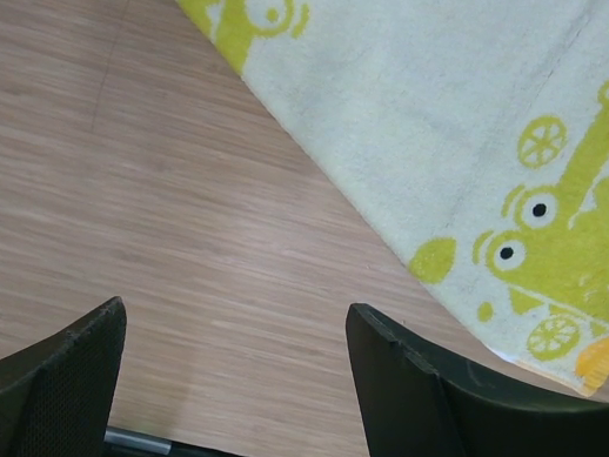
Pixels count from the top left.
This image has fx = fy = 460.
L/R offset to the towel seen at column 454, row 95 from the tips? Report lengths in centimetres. Right by 13.3 cm.
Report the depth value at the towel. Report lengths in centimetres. Approximately 28.7 cm.
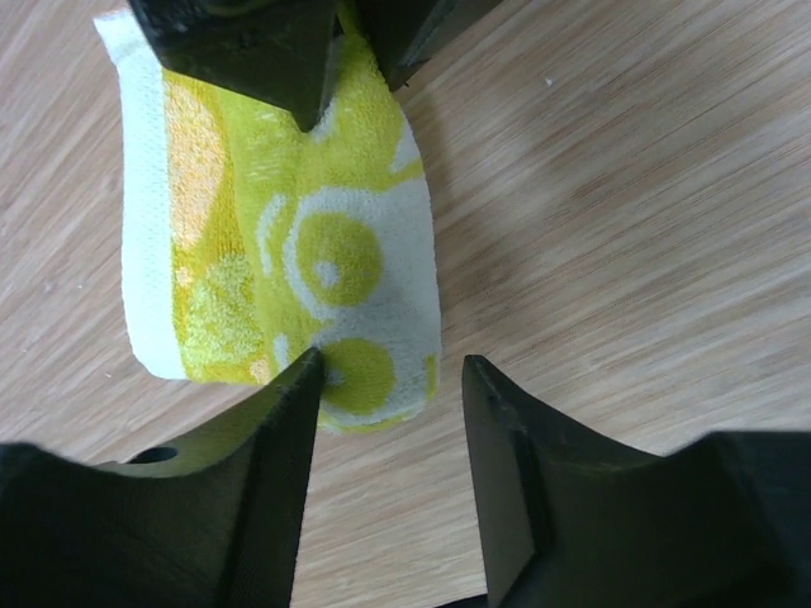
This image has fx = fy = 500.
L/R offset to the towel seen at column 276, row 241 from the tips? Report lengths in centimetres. Left by 3.1 cm.
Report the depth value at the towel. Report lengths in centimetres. Approximately 13.3 cm.
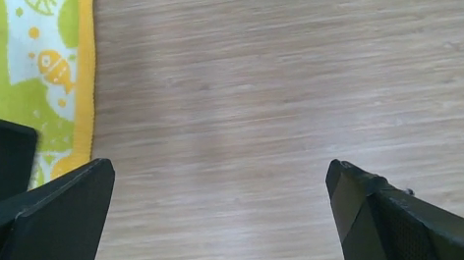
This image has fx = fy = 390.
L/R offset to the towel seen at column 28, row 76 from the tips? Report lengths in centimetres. Left by 19.7 cm.
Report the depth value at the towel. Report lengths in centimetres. Approximately 38.6 cm.
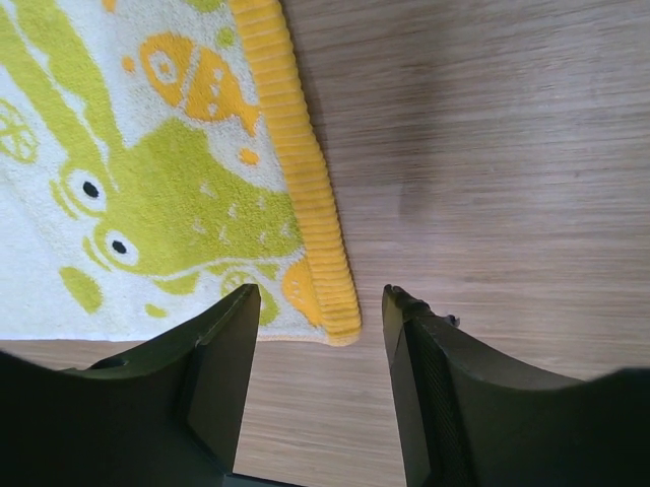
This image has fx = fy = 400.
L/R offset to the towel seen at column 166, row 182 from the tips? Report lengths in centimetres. Left by 7.5 cm.
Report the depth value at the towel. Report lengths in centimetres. Approximately 19.2 cm.
